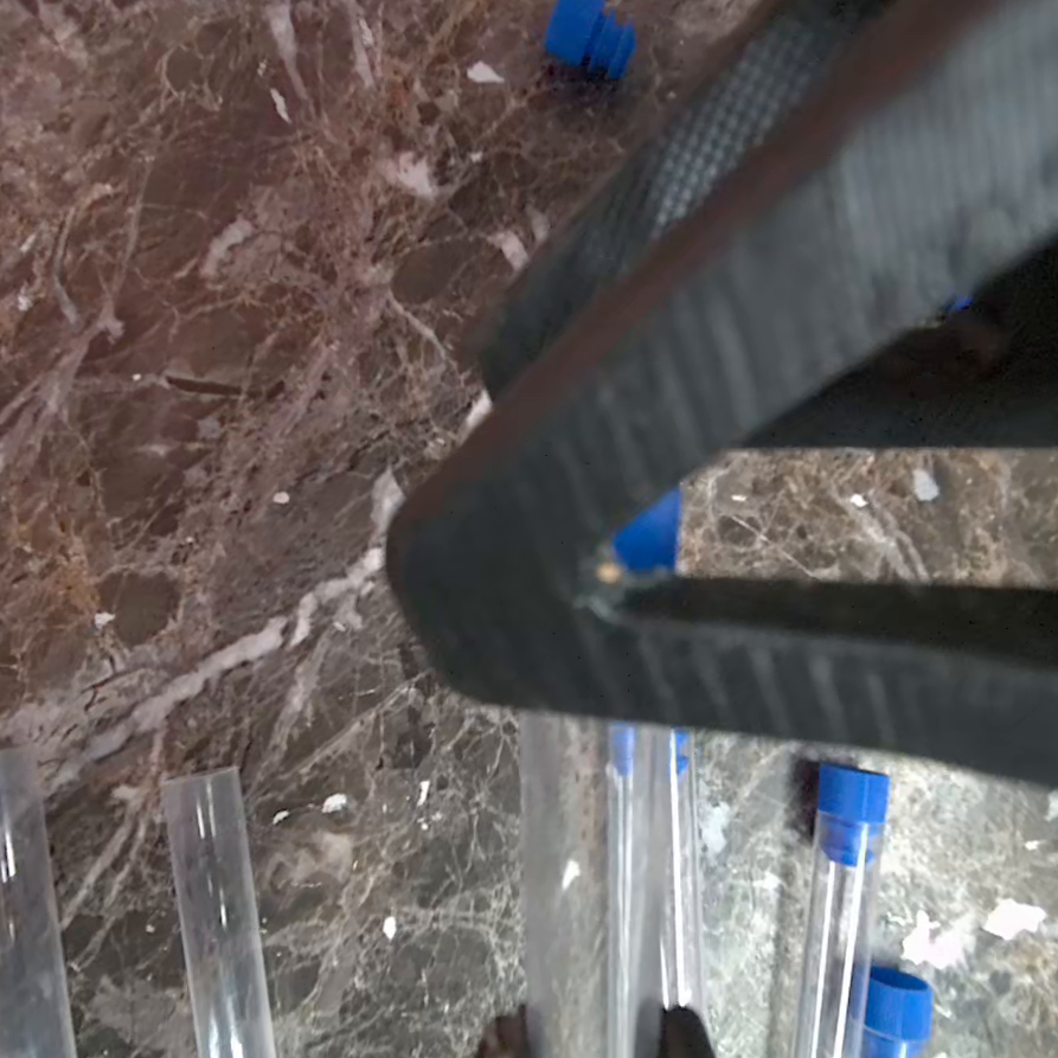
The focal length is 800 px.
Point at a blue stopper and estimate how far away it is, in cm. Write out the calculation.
Position in the image: (590, 37)
Edges: (551, 14), (634, 44)
Span in the image = √((634 - 551)² + (44 - 14)²) = 88 px
Real span ≈ 2.1 cm
Depth = focal length · real span / span in the image = 800 · 2.1 / 88 = 19.1 cm
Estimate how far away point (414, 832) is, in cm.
18.2
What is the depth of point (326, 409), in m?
0.19
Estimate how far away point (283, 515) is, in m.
0.18
